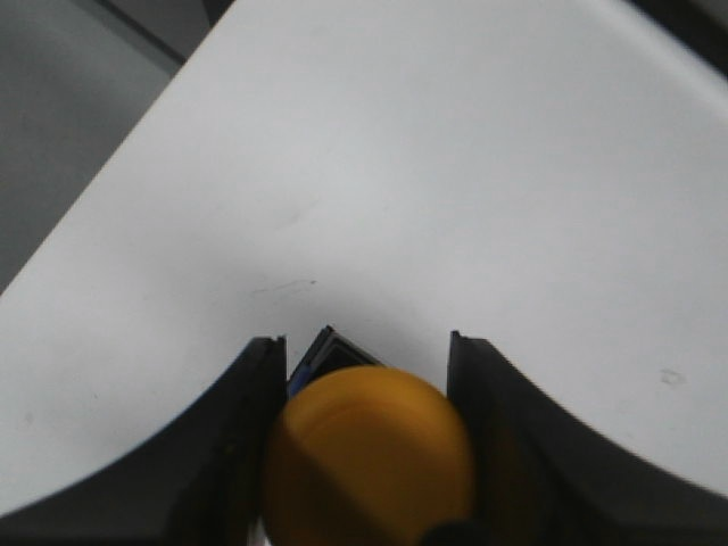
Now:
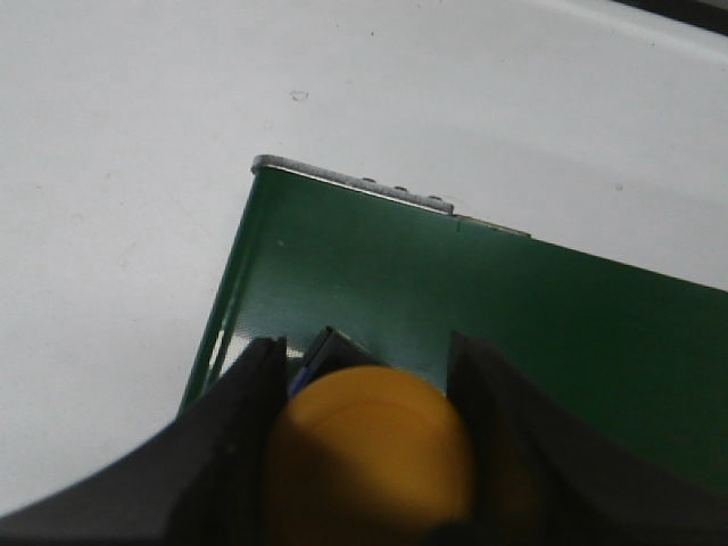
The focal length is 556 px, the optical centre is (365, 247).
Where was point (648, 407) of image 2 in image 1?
out of view
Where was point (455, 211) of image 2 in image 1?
out of view
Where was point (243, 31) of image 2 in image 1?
[632, 267]
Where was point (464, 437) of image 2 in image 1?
on the gripper
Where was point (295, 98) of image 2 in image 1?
[671, 383]
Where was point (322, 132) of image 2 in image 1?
[693, 442]
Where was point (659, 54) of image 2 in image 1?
out of view
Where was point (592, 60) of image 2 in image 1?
out of view
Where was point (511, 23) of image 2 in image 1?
out of view
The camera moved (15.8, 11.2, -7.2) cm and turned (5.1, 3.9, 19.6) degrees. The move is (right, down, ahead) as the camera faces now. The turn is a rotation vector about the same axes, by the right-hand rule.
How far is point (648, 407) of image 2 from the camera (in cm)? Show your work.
Match in image 1: out of view, so can't triangulate
Estimated depth ~ 20.8 cm
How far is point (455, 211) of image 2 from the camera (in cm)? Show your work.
Match in image 1: out of view, so can't triangulate
Estimated depth ~ 29.4 cm
